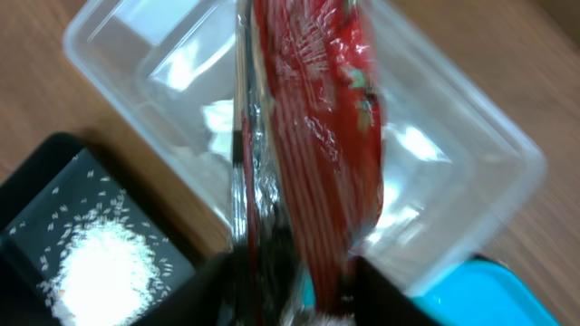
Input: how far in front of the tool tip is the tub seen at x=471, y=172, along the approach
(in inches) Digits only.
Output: 7
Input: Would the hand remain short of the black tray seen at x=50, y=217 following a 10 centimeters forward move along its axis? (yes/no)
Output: yes
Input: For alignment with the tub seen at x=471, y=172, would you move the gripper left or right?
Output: right
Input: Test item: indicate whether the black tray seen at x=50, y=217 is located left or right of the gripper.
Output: left
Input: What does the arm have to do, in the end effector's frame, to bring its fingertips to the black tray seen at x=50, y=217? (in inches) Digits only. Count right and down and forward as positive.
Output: -11, 5, 8
